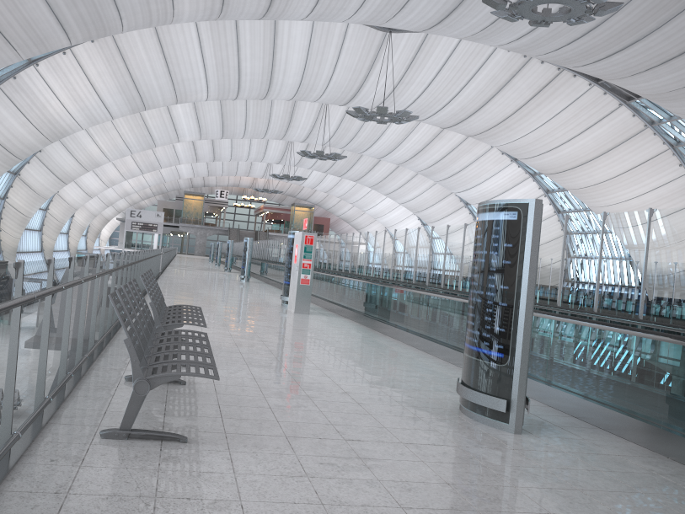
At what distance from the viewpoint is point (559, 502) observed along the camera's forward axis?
14.1 feet

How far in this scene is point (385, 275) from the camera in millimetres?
19931

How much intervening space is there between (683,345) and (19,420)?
15.7 feet

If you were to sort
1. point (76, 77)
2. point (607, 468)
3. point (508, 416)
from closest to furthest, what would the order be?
point (607, 468) < point (508, 416) < point (76, 77)

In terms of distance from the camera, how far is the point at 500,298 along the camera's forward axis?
6.24 m

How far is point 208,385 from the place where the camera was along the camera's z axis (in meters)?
6.74

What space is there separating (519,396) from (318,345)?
5.12 metres

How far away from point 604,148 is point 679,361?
45.3 m

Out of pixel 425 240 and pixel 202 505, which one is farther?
pixel 425 240

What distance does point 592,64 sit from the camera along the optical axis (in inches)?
1359

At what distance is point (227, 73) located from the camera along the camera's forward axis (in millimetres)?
44154

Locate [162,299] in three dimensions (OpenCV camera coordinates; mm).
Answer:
(-2242, 529, 9208)

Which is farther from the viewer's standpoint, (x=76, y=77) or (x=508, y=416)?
(x=76, y=77)

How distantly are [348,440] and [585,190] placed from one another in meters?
50.8

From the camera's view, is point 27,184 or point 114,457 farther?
point 27,184

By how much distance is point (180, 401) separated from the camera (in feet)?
19.4

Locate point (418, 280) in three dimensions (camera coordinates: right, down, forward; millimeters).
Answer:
(1727, 528, 17186)

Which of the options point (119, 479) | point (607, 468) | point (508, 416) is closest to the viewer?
point (119, 479)

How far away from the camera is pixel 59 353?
580 centimetres

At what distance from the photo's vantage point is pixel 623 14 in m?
29.5

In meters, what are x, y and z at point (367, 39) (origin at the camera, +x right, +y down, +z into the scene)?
(1.43, -12.33, 42.21)

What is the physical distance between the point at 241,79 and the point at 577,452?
138 ft

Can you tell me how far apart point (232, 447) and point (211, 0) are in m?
27.0
